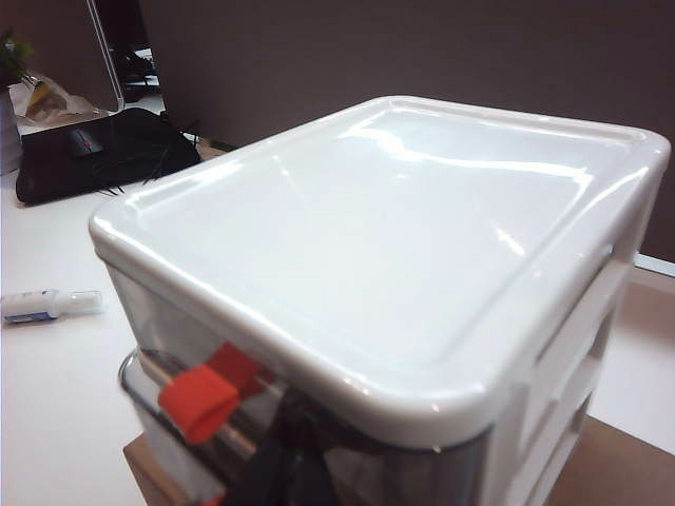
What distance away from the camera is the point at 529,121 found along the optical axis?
19.5 centimetres

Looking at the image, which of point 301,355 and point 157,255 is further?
point 157,255

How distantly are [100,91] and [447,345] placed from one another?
1.24 meters

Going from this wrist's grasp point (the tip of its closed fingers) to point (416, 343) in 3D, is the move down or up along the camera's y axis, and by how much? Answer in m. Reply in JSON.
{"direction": "up", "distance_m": 0.019}

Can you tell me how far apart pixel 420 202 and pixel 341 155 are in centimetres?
4.7

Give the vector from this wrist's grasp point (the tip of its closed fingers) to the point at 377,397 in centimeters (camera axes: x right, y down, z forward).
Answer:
(1.5, -1.2, -1.2)

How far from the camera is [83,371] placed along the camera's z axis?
0.45 metres

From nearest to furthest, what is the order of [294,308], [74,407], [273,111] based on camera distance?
[294,308] < [74,407] < [273,111]

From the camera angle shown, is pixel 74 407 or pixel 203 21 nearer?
pixel 74 407

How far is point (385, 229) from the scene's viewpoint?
133mm

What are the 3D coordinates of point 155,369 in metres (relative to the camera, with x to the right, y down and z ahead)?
(-0.061, 0.039, 0.158)

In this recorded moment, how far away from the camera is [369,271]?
0.382 feet

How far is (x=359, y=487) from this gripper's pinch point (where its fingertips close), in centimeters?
2.4

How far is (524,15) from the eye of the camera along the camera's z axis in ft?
1.52

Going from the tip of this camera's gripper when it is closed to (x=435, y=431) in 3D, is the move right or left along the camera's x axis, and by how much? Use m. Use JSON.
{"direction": "right", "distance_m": 0.025}

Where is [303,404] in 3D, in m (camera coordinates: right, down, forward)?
(-0.008, 0.032, 0.100)

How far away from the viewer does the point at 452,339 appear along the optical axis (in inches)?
3.74

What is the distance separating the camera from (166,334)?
0.465ft

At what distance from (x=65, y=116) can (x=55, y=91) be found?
7.5cm

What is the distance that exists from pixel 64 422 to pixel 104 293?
18.2 cm

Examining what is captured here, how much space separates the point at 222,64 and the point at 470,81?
1.456 ft

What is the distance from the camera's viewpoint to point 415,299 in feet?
0.35

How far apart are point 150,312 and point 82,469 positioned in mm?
296

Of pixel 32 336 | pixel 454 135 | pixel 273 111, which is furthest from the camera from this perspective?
pixel 273 111

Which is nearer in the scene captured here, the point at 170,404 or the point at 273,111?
the point at 170,404

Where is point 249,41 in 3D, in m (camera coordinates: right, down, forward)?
(-0.141, -0.314, 0.721)

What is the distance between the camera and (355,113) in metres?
0.22
